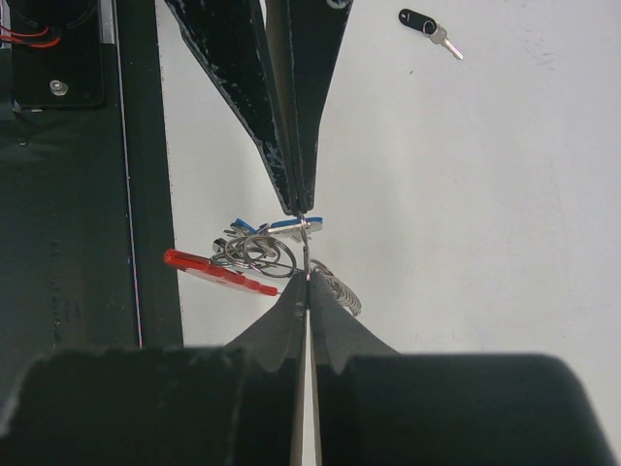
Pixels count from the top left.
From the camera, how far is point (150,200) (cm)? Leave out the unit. 34.1
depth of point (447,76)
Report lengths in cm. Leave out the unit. 44.3
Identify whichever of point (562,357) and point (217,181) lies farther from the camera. point (562,357)
